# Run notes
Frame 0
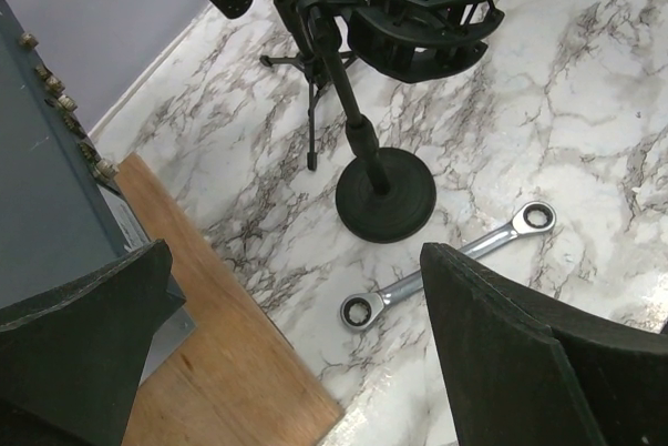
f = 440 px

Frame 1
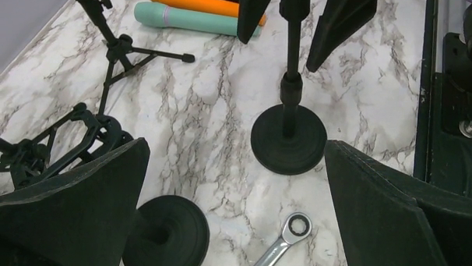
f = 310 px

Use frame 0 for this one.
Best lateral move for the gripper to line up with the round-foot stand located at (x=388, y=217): right.
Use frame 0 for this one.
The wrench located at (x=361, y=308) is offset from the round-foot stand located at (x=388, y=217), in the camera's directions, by 1.2 inches to the left, 3.6 inches down and 0.6 inches back.
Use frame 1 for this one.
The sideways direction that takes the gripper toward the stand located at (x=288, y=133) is right.
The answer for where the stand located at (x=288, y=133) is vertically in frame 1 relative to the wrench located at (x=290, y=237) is up.
